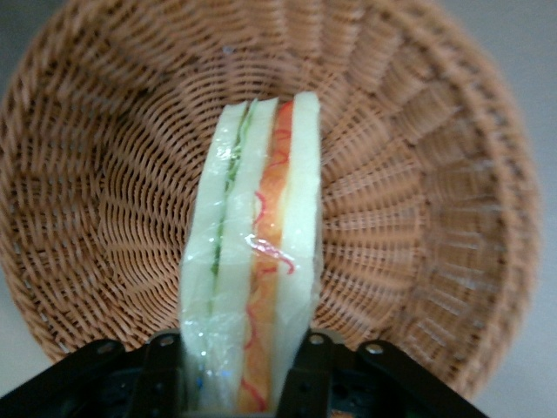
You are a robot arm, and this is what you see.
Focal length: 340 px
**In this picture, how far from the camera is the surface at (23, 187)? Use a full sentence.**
From the viewpoint of this photo, the surface at (23, 187) is 7.7 inches away.

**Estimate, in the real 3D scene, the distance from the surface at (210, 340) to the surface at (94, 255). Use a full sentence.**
A string stretched from the surface at (210, 340) to the surface at (94, 255) would measure 6.5 inches.

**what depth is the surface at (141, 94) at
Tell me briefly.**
The surface at (141, 94) sits 8.2 inches from the camera.

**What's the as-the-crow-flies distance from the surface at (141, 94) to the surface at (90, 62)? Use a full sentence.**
From the surface at (141, 94) to the surface at (90, 62) it is 1.3 inches.

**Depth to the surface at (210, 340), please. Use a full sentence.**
From where the picture was taken, the surface at (210, 340) is about 4.5 inches away.

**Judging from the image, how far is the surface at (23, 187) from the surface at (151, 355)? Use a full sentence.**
The estimated distance from the surface at (151, 355) to the surface at (23, 187) is 6.1 inches.

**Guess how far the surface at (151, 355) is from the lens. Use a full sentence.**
The surface at (151, 355) has a depth from the camera of 4.2 inches.

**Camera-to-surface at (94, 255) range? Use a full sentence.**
Looking through the camera, the surface at (94, 255) is about 9.3 inches away.

